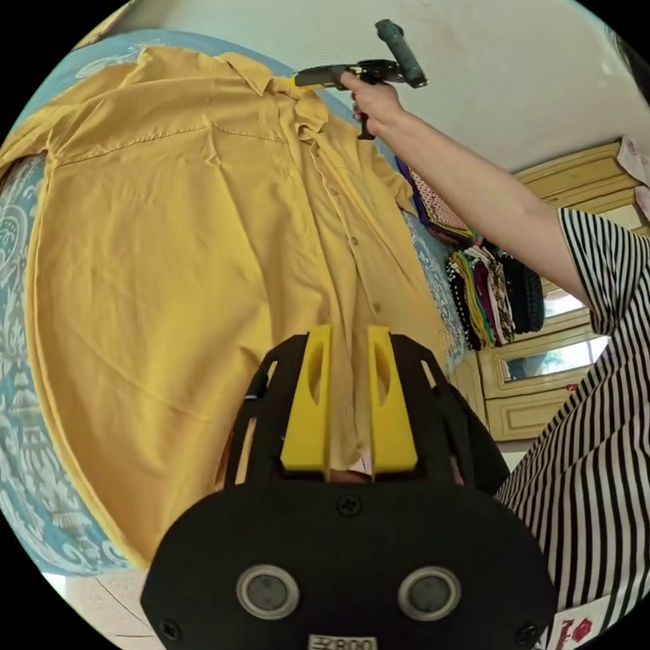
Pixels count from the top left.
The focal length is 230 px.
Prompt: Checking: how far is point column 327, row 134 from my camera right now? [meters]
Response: 0.468 meters

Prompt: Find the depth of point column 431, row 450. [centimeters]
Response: 5.9 centimeters

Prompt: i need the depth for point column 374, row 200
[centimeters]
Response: 52.3 centimeters

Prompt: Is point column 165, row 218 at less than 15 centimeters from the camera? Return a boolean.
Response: false

